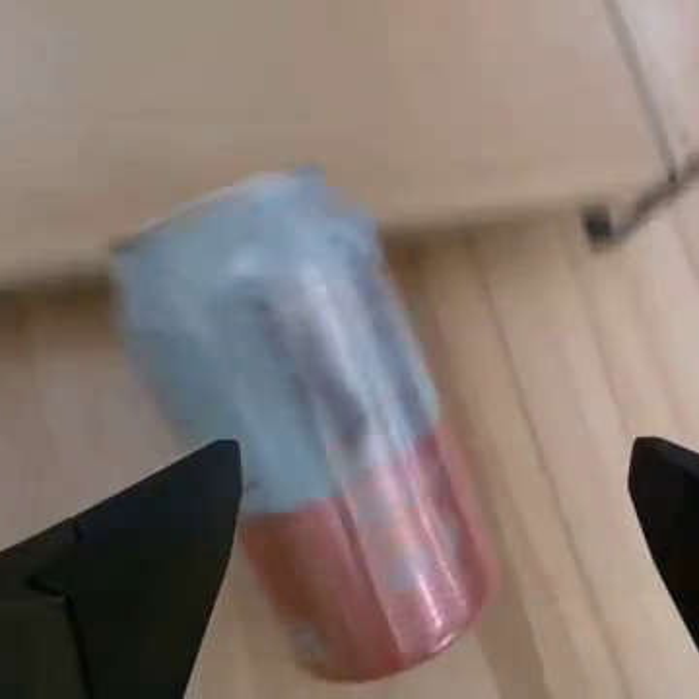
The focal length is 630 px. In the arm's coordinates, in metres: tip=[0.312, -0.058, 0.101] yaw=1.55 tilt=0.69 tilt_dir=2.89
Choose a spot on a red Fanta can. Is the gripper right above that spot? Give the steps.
Red Fanta can: at (268, 338)
Going straight down, the gripper lands at: (403, 482)
Offset right in the image: about -0.032 m
Offset up in the image: about 0.027 m
Image right, in the arm's axes = (cos(yaw), sin(yaw)) = (cos(1.55), sin(1.55)) = (0.021, 1.000)
Image up, in the arm's axes = (-sin(yaw), cos(yaw)) = (-1.000, 0.021)
Move = offset right * image right + offset up * image up = -0.032 * (0.021, 1.000) + 0.027 * (-1.000, 0.021) = (-0.028, -0.031) m
New position = tip + move = (0.312, -0.058) + (-0.028, -0.031) = (0.284, -0.089) m
Distance to move = sqrt((-0.028)^2 + (-0.031)^2) = 0.042 m
Lined up (within 0.02 m)? 0.042 >= 0.02, so no
